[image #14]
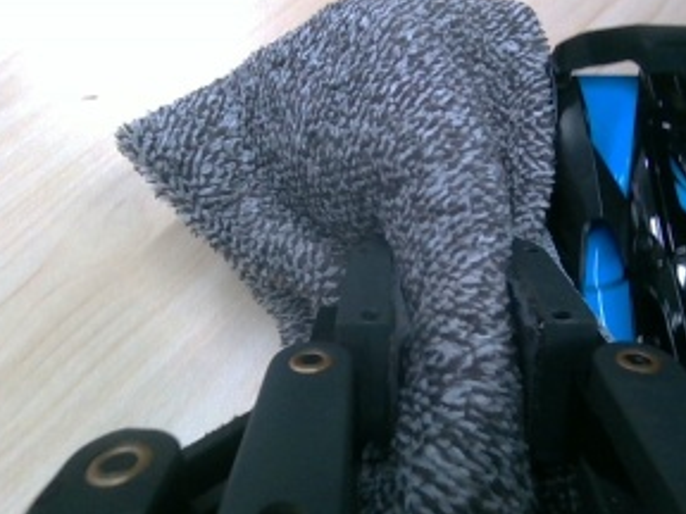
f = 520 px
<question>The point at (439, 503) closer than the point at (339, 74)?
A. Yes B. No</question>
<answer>A. Yes</answer>
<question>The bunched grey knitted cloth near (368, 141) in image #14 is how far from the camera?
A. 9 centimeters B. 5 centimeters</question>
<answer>A. 9 centimeters</answer>
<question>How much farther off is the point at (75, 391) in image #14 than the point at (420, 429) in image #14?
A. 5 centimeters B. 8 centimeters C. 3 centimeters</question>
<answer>A. 5 centimeters</answer>
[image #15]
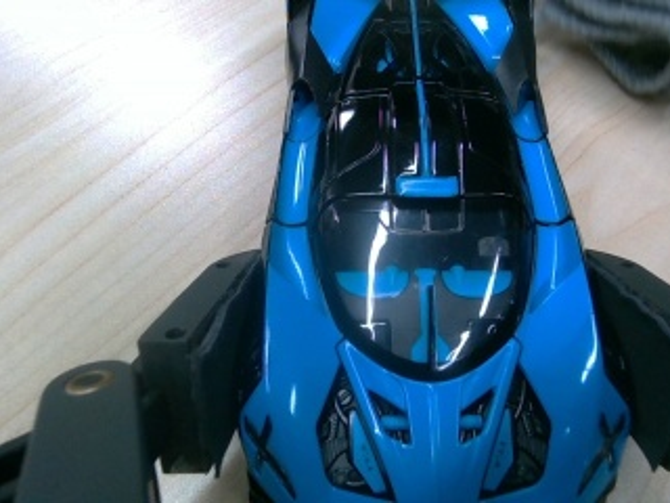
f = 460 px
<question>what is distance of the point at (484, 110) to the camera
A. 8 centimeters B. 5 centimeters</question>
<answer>A. 8 centimeters</answer>
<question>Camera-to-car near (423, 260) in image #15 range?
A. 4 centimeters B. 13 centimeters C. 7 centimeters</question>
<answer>C. 7 centimeters</answer>
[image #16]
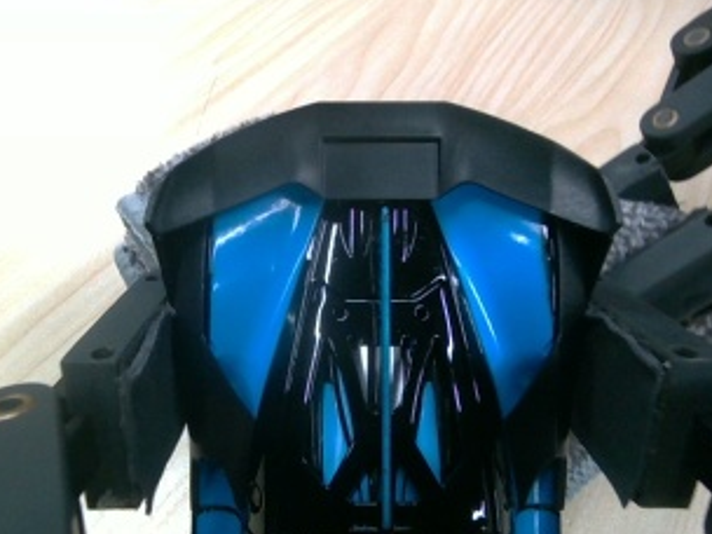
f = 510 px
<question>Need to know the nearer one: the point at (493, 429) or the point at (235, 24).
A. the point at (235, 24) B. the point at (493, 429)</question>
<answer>B. the point at (493, 429)</answer>
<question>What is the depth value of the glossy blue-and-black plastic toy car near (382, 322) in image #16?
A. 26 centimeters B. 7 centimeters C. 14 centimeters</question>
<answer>B. 7 centimeters</answer>
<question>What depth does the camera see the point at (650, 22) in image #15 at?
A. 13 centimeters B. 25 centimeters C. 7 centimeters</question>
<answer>A. 13 centimeters</answer>
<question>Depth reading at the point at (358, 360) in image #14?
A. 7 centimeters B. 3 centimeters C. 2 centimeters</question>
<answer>A. 7 centimeters</answer>
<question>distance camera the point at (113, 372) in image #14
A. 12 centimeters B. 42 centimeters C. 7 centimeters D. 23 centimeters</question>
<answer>A. 12 centimeters</answer>
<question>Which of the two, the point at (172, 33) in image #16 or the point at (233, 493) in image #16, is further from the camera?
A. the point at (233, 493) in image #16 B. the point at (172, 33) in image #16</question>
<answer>B. the point at (172, 33) in image #16</answer>
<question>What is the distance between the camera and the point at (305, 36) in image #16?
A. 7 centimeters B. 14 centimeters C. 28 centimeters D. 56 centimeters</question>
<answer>C. 28 centimeters</answer>
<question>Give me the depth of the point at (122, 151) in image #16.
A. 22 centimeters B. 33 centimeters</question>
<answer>A. 22 centimeters</answer>
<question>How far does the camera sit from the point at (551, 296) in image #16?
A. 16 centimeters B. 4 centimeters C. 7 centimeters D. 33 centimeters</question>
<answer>C. 7 centimeters</answer>
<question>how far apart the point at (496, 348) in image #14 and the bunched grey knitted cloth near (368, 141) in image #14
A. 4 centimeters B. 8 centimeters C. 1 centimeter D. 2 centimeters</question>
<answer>A. 4 centimeters</answer>
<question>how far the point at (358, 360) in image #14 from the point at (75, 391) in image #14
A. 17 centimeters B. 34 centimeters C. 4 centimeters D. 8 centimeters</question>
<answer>D. 8 centimeters</answer>
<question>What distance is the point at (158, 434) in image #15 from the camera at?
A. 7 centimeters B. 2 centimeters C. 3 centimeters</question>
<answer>A. 7 centimeters</answer>
